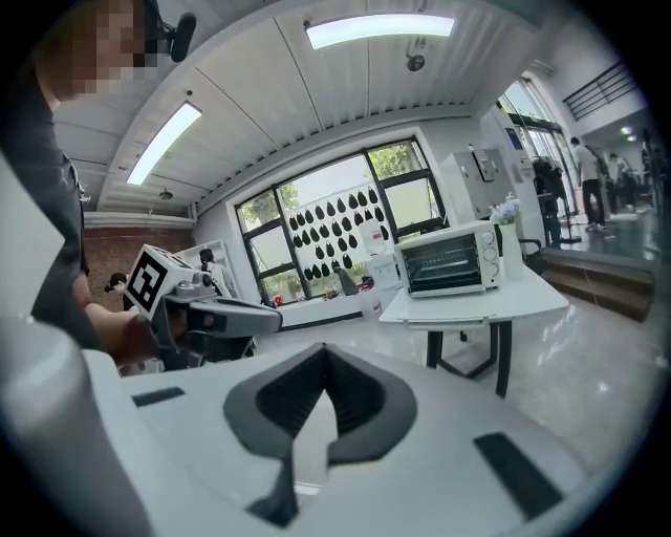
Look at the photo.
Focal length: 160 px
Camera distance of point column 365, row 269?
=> Close to 2.61 m.
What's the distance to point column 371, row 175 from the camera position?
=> Somewhere near 2.32 m.
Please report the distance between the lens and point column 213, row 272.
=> 1.69 m from the camera.
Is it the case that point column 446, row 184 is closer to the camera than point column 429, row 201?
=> Yes
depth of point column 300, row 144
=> About 2.08 m from the camera.
